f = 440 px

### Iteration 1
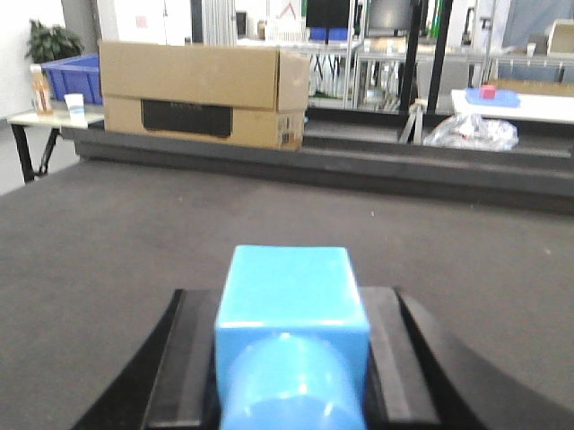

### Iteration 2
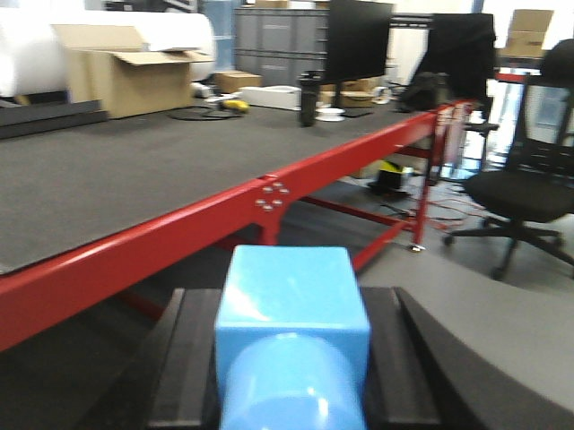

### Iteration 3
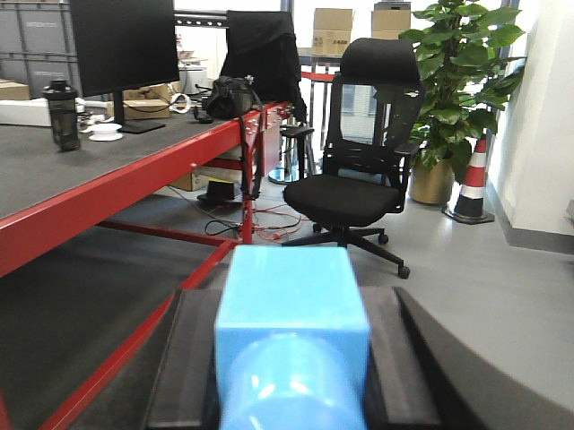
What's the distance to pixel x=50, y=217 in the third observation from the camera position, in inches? Around 39.4 in.
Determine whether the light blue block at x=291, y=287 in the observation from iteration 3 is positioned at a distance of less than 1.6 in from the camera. no
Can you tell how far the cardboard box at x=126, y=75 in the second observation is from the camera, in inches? Somewhere near 59.8 in.
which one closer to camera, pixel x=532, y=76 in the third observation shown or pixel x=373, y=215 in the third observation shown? Going with pixel x=373, y=215 in the third observation shown.
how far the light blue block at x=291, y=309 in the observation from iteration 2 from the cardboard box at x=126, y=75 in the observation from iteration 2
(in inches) Roughly 62.6 in.
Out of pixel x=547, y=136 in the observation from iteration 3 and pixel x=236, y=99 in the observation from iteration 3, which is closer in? The closer one is pixel x=236, y=99 in the observation from iteration 3.
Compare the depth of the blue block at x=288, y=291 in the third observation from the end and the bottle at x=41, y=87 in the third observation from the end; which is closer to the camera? The blue block is in front.
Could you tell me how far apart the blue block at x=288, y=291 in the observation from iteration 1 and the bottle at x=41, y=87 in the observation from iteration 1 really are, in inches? Straight line: 73.9 in.
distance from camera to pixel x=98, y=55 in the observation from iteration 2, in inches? I'd estimate 57.7 in.
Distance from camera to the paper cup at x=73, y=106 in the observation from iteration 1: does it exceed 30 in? yes
